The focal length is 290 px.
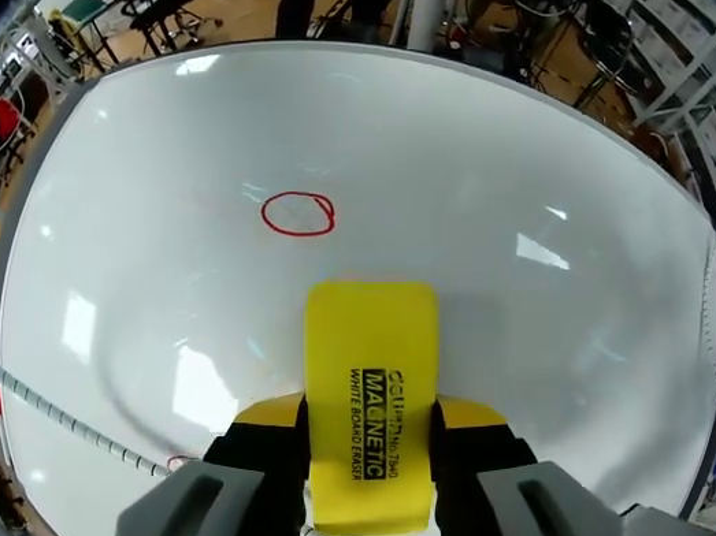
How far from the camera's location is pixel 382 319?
9.8 centimetres

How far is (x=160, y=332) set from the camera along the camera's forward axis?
126mm

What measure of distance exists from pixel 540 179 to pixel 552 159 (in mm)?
27

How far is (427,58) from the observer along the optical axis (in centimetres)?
17.6

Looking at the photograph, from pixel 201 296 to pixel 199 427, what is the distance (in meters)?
0.069

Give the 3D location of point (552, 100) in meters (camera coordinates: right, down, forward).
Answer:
(0.161, -0.143, 0.171)

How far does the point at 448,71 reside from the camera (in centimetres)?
17.3

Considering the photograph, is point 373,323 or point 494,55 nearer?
point 373,323

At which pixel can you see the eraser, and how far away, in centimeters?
[370, 379], 9.3 centimeters

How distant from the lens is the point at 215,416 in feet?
0.384

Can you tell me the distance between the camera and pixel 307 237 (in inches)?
5.47

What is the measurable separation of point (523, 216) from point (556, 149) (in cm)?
7.4

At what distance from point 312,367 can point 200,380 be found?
0.237 feet

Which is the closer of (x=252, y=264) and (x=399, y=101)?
(x=252, y=264)

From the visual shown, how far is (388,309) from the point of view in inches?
3.90

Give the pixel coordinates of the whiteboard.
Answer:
[541, 186]

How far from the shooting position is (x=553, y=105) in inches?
6.65

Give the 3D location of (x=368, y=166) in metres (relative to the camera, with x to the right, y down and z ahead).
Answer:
(0.006, -0.055, 0.149)

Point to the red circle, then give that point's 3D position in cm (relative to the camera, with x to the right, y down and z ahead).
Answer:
(297, 213), at (-3.0, -2.7, 14.2)

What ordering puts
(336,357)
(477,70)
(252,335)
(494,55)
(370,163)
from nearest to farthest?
(336,357) → (252,335) → (370,163) → (477,70) → (494,55)
